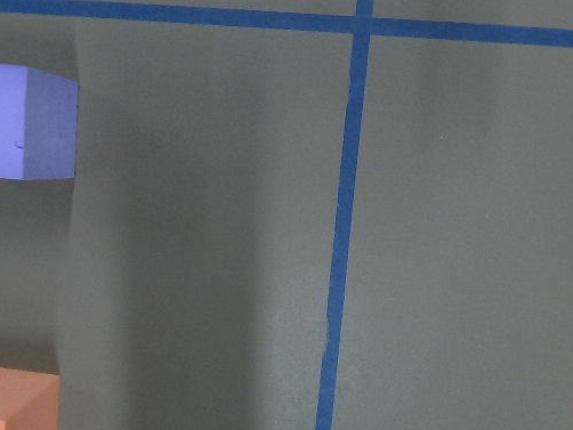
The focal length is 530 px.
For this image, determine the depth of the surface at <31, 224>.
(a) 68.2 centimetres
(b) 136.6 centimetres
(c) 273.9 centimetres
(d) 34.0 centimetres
(d) 34.0 centimetres
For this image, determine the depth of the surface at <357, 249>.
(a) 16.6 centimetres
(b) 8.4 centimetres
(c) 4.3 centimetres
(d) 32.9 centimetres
(d) 32.9 centimetres
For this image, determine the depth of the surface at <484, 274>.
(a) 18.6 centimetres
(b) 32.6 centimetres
(b) 32.6 centimetres
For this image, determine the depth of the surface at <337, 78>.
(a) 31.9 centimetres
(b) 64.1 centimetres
(a) 31.9 centimetres
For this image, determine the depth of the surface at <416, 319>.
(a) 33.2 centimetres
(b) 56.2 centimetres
(a) 33.2 centimetres
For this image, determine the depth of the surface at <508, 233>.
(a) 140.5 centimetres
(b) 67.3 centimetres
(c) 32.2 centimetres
(c) 32.2 centimetres
